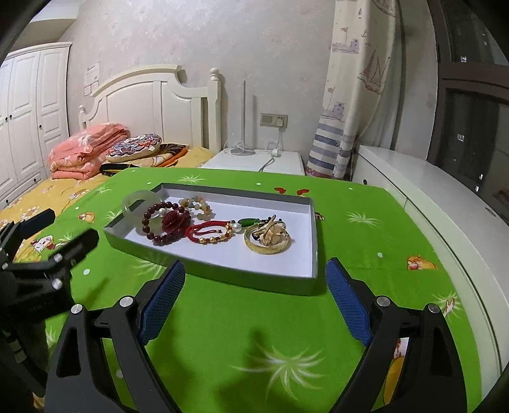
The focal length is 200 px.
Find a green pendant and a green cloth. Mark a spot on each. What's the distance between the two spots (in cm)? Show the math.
Green pendant: at (246, 222), depth ≈ 29.2 cm
Green cloth: at (228, 350), depth ≈ 14.0 cm
Gap across the image ≈ 10.6 cm
Depth gap = 29.2 - 14.0 = 15.2 cm
Total distance = √(gap across the image² + depth gap²) = √(10.6² + 15.2²) = 18.5 cm
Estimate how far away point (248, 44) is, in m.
0.91
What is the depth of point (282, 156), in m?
1.14
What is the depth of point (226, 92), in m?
1.10
